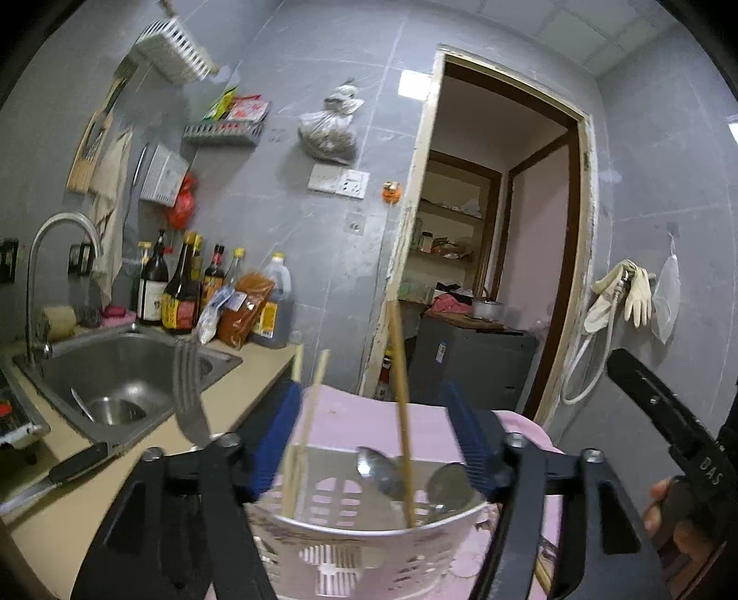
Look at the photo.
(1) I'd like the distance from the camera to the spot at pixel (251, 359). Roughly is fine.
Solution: About 62cm
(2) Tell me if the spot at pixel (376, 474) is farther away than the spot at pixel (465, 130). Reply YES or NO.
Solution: NO
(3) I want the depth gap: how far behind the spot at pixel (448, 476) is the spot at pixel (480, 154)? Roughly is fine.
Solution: About 176cm
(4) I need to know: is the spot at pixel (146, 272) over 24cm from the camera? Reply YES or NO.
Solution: YES
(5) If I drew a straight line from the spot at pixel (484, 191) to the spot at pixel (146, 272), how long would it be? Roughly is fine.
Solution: About 231cm
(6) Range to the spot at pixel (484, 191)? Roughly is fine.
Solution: About 205cm
